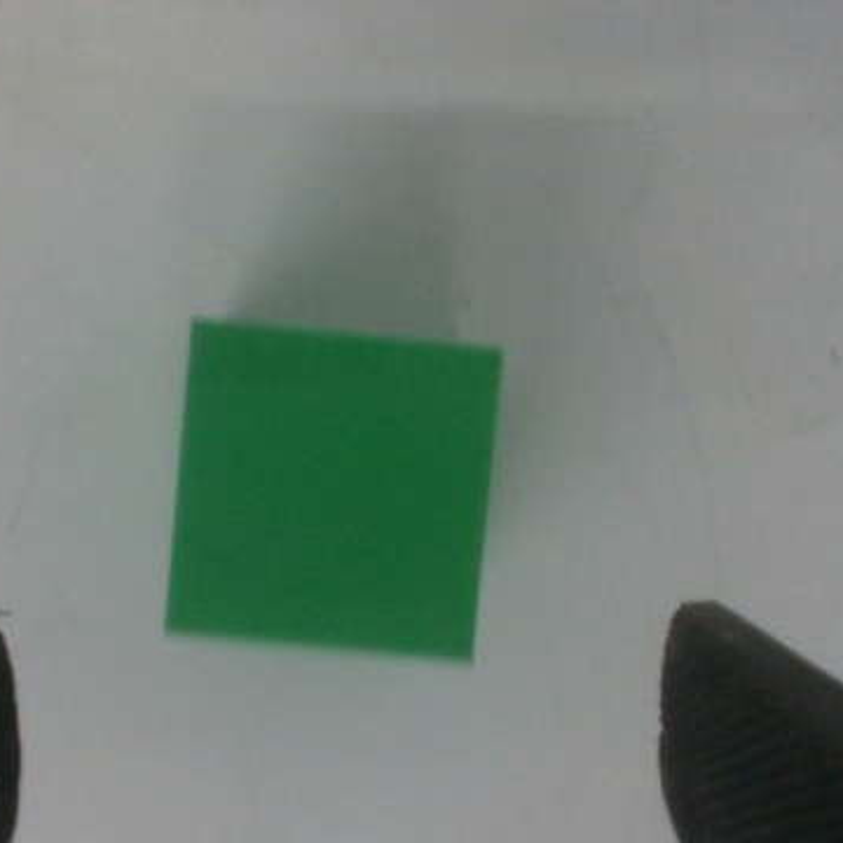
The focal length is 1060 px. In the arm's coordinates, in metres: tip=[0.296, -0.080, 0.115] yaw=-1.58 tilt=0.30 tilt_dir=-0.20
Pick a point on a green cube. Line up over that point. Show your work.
Green cube: pixel (338, 490)
Spot straight below the gripper: (309, 592)
Gap right in the image: about 0.005 m
Gap up in the image: about 0.017 m
Image right, in the arm's axes = (cos(yaw), sin(yaw)) = (cos(-1.58), sin(-1.58)) = (-0.009, -1.000)
Image up, in the arm's axes = (-sin(yaw), cos(yaw)) = (1.000, -0.009)
Move = gap right * image right + gap up * image up = 0.005 * (-0.009, -1.000) + 0.017 * (1.000, -0.009) = (0.017, -0.005) m
Goal = tip + move = (0.296, -0.080) + (0.017, -0.005) = (0.313, -0.085) m
Distance to move = sqrt(0.017^2 + (-0.005)^2) = 0.018 m
Lined up already (within 0.02 m)? 0.018 < 0.02, so yes
